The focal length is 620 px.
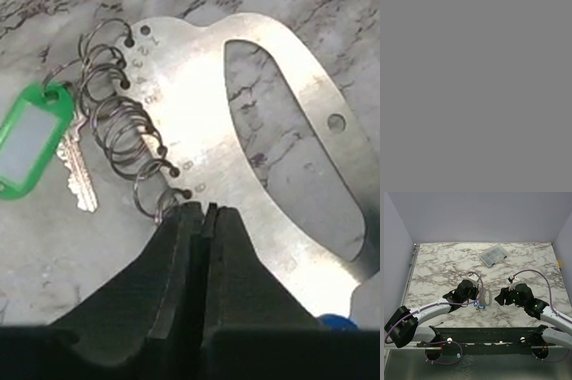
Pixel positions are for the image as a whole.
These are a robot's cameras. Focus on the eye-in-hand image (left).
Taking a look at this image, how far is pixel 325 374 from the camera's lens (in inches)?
1.28

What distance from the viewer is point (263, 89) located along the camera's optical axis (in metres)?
0.26

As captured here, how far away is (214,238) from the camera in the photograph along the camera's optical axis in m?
0.12

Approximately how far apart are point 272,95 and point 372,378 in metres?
0.23

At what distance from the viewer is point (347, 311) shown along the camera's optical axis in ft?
0.83

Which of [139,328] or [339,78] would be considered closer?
[139,328]

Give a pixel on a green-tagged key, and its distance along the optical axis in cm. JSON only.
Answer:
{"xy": [25, 143], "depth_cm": 24.6}

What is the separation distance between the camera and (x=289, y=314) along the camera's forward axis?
83 millimetres

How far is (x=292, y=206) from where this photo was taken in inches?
10.01

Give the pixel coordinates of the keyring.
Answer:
(270, 170)

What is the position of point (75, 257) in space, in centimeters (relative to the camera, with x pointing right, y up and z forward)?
(-4.4, -2.5, 24.5)

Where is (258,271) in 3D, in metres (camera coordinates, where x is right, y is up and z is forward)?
(0.011, -0.013, 0.101)

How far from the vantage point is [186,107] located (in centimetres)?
25.4

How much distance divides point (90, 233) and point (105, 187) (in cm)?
1.9

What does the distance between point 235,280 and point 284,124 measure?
16.8 cm

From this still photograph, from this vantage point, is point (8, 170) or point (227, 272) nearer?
point (227, 272)

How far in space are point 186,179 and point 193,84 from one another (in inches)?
1.55

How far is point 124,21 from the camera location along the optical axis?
0.25 metres

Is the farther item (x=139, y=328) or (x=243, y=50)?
(x=243, y=50)
